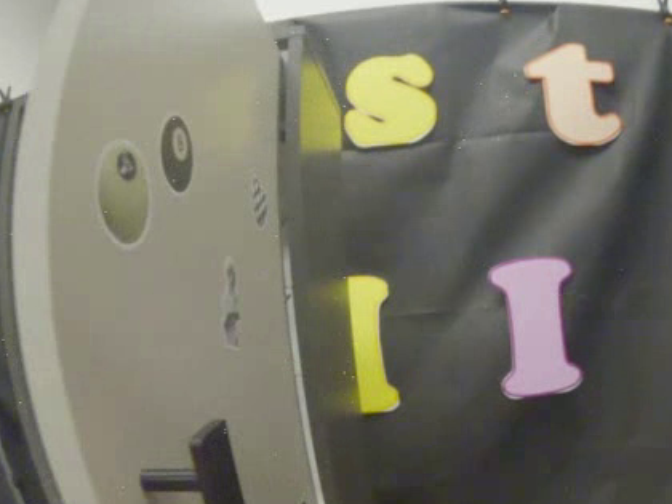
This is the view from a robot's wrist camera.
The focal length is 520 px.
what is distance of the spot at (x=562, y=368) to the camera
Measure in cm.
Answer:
about 91.1 centimetres
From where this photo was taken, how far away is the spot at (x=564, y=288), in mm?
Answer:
about 932 millimetres
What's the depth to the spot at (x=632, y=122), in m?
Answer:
about 0.929 metres
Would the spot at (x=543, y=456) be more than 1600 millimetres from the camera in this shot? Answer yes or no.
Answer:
no
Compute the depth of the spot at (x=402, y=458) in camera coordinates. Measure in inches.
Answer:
about 38.0 inches
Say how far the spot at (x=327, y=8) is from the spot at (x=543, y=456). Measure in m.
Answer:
about 1.298 metres
